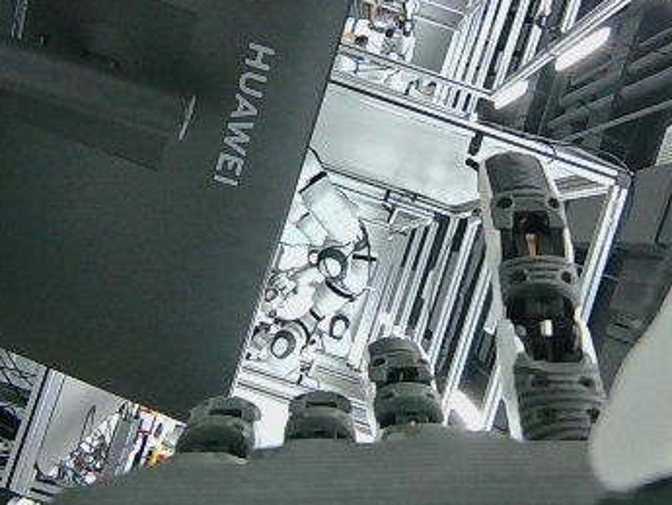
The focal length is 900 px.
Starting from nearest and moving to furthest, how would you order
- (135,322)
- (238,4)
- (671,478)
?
(671,478)
(238,4)
(135,322)

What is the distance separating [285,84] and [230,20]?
2.07 inches

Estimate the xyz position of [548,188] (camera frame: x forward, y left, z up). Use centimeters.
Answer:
(19.3, -4.6, 1.4)

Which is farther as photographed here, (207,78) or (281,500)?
(207,78)

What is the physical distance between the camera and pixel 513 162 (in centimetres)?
21.0

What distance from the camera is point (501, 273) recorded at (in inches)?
7.64

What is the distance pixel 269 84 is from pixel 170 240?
0.429 ft

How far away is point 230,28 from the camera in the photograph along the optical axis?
1.852 feet

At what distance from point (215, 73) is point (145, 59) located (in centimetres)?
4.7

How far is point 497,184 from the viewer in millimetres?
206

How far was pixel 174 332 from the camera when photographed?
648 millimetres

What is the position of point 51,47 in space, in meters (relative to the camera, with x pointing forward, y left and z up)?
(0.531, 0.168, 0.121)

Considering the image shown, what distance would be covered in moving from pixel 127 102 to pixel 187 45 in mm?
70

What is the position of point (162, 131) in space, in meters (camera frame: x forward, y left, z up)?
(0.532, 0.102, 0.071)

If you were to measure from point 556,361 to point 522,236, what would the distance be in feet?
0.098

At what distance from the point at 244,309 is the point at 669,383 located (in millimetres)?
565

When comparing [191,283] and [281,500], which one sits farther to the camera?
[191,283]

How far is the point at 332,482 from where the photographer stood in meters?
0.093

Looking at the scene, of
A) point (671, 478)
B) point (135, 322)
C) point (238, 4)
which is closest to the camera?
point (671, 478)

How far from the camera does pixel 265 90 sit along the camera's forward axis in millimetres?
572

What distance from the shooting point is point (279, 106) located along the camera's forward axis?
574mm

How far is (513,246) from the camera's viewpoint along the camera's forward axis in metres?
0.195

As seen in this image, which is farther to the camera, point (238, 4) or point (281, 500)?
point (238, 4)
